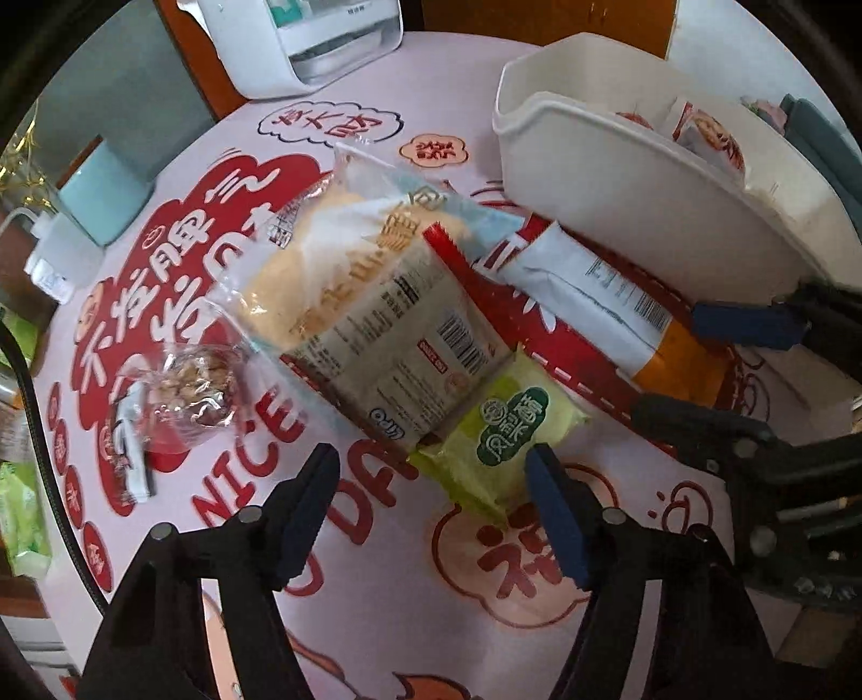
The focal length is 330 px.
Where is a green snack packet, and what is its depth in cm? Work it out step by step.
Position in the image: (522, 409)
Endpoints: (450, 497), (554, 381)
Size in the image = sqrt((554 - 450)^2 + (497 - 381)^2) = 156 px
Actual size ≈ 6.4 cm
Depth = focal length * actual size / size in the image = 330 * 6.4 / 156 = 13.5 cm
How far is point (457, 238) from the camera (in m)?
0.149
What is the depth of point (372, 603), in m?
0.120
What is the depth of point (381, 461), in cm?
14.4
